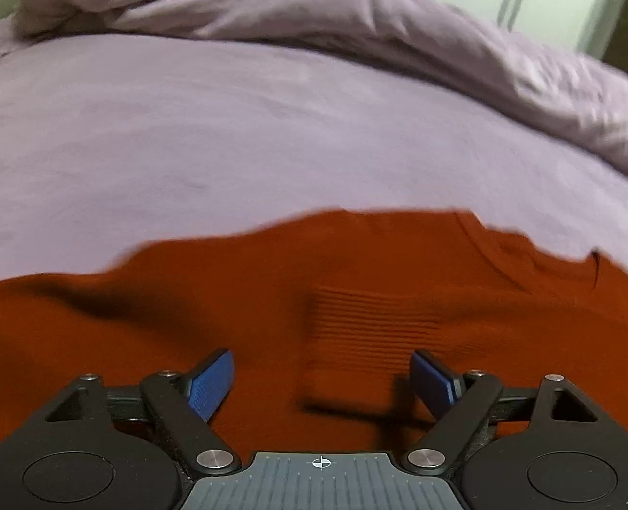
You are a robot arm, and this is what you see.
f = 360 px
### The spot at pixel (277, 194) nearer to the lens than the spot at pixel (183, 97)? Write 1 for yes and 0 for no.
1

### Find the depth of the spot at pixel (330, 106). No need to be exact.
roughly 387 millimetres

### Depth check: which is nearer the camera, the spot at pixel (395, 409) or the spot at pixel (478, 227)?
the spot at pixel (395, 409)

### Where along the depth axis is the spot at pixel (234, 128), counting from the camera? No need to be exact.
roughly 311 millimetres

